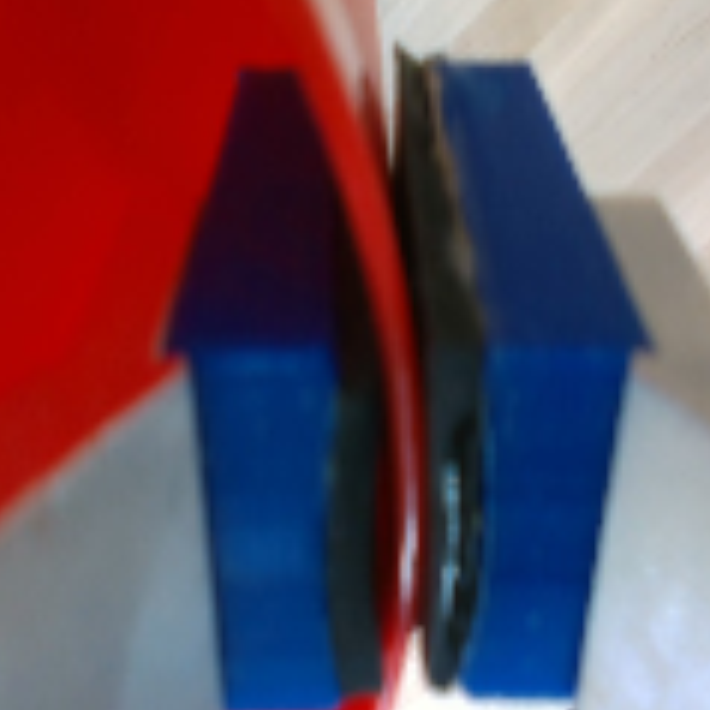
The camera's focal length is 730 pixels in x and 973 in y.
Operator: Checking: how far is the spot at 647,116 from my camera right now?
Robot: ~0.487 meters
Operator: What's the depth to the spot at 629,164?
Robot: ~0.501 meters
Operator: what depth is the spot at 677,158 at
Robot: ~0.503 meters
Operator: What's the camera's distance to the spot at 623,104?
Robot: ~0.482 meters
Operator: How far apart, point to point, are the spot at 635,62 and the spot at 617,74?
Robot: ~0.012 meters
